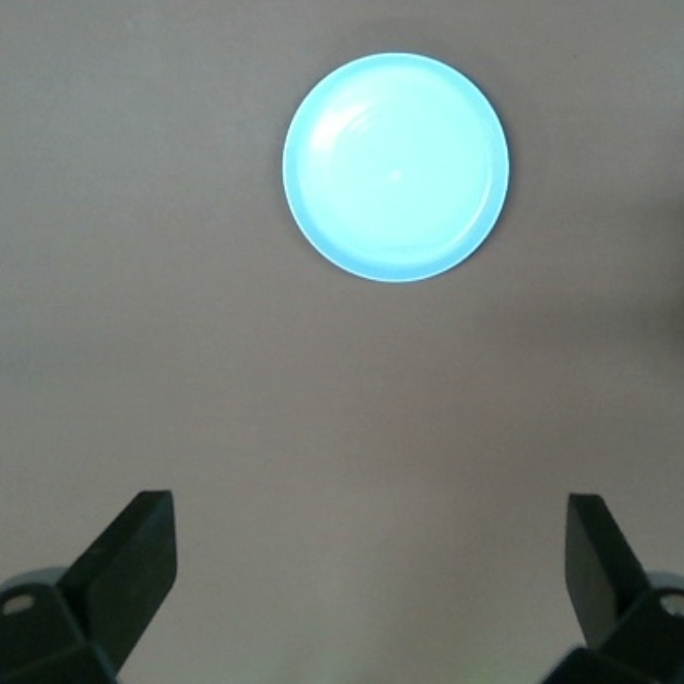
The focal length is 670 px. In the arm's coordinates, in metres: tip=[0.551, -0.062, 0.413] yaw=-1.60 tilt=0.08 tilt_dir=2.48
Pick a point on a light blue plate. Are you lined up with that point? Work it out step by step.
Light blue plate: at (396, 153)
Where the gripper would land: (423, 278)
Error right in the picture ≈ -0.020 m
Error up in the picture ≈ 0.105 m
Picture right, in the arm's axes = (cos(yaw), sin(yaw)) = (cos(-1.60), sin(-1.60)) = (-0.029, -1.000)
Picture up, in the arm's axes = (-sin(yaw), cos(yaw)) = (1.000, -0.029)
Move = error right × picture right + error up × picture up = -0.020 × (-0.029, -1.000) + 0.105 × (1.000, -0.029) = (0.106, 0.017) m
Goal = tip + move = (0.551, -0.062) + (0.106, 0.017) = (0.657, -0.045) m
Distance to move = √(0.106² + 0.017²) = 0.107 m
Lined up (within 0.02 m)? 0.107 ≥ 0.02, so no
